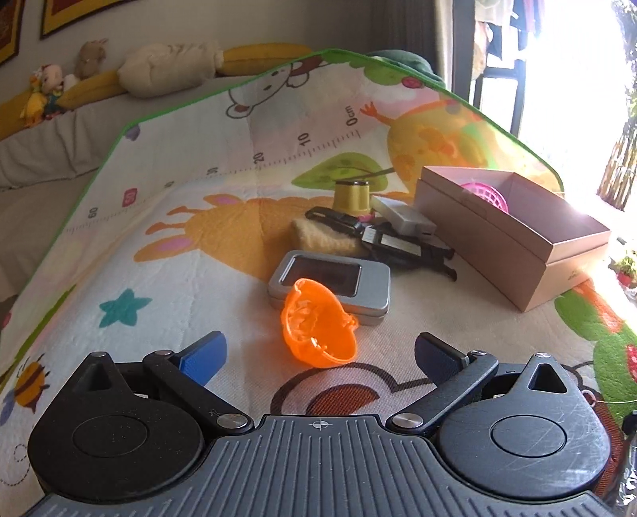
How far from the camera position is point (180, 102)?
0.900 metres

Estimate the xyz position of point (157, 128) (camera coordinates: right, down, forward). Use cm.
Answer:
(-41.2, -34.4, 62.4)

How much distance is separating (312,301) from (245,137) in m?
0.542

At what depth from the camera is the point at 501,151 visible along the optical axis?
18.52 inches

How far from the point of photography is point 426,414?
6.5 cm

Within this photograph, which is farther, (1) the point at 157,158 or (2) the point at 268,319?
(1) the point at 157,158

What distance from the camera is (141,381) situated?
79 mm

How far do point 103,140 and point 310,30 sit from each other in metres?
1.004

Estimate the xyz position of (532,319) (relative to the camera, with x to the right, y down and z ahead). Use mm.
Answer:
(191, 51, 214)

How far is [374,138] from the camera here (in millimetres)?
525

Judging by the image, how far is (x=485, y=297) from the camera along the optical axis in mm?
240

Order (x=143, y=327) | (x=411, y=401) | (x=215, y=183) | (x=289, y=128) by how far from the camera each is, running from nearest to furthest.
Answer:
(x=411, y=401), (x=143, y=327), (x=215, y=183), (x=289, y=128)

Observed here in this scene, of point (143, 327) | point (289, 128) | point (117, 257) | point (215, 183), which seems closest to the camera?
point (143, 327)

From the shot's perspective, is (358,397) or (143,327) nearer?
(358,397)

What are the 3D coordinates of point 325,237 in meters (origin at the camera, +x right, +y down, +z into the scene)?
(0.006, -0.024, 0.278)

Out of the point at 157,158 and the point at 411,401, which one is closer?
the point at 411,401

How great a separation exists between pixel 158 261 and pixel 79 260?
357 mm

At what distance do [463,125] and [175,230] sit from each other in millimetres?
528

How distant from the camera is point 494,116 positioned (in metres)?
2.526

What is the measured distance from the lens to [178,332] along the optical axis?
0.604 ft

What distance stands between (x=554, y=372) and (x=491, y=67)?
3.547 m

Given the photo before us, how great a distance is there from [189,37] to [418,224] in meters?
1.341

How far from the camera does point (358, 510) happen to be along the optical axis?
37mm
